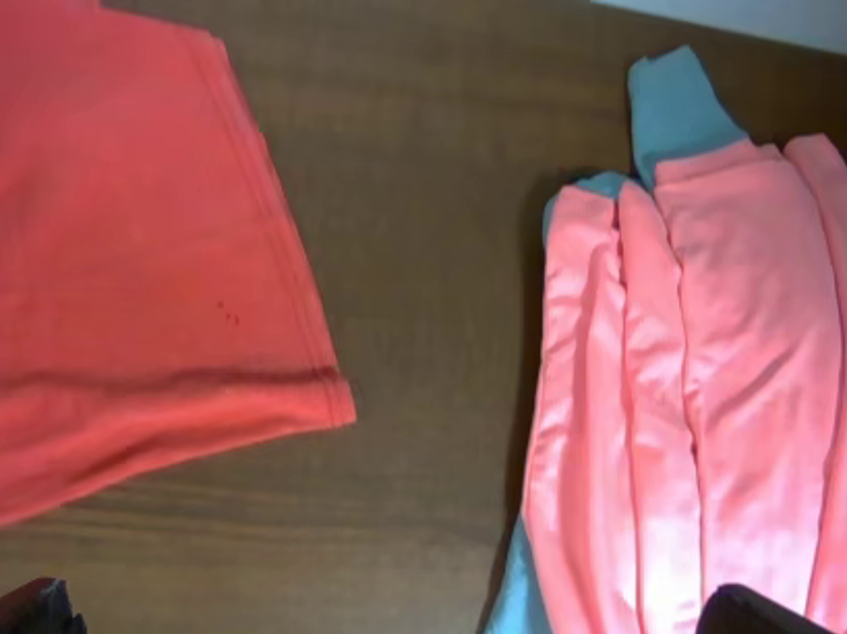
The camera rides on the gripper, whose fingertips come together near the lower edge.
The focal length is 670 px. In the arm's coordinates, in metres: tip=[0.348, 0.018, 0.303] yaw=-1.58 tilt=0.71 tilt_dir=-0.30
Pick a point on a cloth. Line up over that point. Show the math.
Cloth: at (30, 328)
Spot straight below the gripper: (258, 556)
Offset right in the image: about -0.138 m
Offset up in the image: about 0.128 m
Image right, in the arm's axes = (cos(yaw), sin(yaw)) = (cos(-1.58), sin(-1.58)) = (-0.009, -1.000)
Image up, in the arm's axes = (-sin(yaw), cos(yaw)) = (1.000, -0.009)
Move = offset right * image right + offset up * image up = -0.138 * (-0.009, -1.000) + 0.128 * (1.000, -0.009) = (0.129, 0.137) m
Goal = tip + move = (0.348, 0.018) + (0.129, 0.137) = (0.477, 0.155) m
Length of the move = sqrt(0.129^2 + 0.137^2) = 0.188 m
Lined up already (within 0.02 m)? 0.188 >= 0.02, so no
